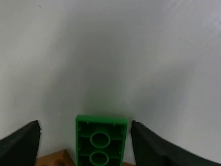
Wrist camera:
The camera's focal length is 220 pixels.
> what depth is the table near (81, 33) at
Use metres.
0.131 m.
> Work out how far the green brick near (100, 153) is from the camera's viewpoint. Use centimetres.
14.6 cm.
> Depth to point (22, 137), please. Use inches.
4.2 in.
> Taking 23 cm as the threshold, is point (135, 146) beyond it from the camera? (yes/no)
No.
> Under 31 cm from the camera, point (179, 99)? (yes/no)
Yes.
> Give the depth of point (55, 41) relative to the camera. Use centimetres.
13.4 cm.
